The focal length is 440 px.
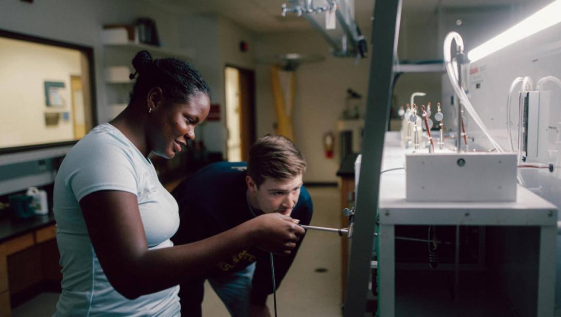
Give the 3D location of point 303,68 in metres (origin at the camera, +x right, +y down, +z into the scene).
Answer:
(0.38, -1.46, 7.09)

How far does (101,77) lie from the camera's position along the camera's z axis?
388 centimetres

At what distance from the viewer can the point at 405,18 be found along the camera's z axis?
632 centimetres

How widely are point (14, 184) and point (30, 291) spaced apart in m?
0.81

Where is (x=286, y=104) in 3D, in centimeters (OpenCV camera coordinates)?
(10, -87, 710)

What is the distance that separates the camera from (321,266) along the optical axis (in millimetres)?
3732

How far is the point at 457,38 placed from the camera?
102 cm

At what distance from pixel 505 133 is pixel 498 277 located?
28.1 inches

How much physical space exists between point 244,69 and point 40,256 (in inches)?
169

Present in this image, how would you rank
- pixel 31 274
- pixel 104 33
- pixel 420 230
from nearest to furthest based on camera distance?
1. pixel 420 230
2. pixel 31 274
3. pixel 104 33

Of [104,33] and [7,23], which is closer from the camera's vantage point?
[7,23]

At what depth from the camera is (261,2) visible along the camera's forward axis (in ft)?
16.2

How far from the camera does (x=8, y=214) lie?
289 cm

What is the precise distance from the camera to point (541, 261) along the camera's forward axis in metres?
0.82

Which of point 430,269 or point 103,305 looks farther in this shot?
point 430,269

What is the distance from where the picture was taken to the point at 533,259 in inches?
36.3

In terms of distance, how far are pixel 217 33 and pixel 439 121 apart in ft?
15.4

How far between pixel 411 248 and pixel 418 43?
19.0ft

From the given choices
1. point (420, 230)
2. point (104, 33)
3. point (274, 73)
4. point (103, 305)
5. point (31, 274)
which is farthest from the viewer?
point (274, 73)

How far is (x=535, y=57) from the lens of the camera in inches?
55.5

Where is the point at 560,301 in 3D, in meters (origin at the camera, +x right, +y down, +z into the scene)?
(0.73, 0.37, 1.13)

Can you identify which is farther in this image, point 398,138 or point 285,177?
point 398,138

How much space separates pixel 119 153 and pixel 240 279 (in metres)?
1.00
